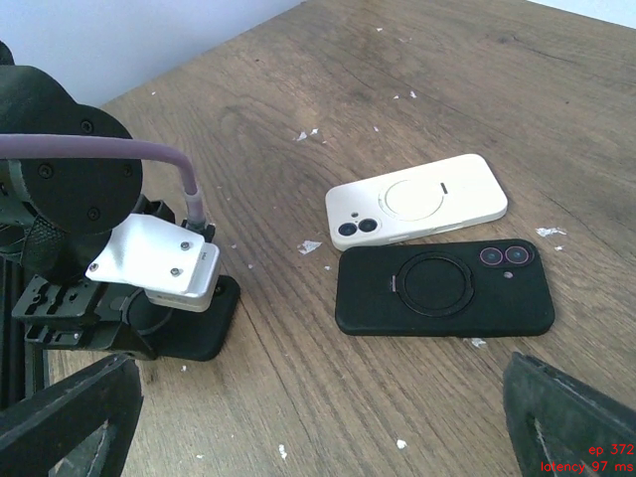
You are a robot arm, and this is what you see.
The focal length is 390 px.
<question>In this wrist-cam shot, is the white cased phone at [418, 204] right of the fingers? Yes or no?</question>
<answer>Yes.</answer>
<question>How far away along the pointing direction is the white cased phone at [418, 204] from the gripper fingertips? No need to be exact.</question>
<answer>249 mm.</answer>
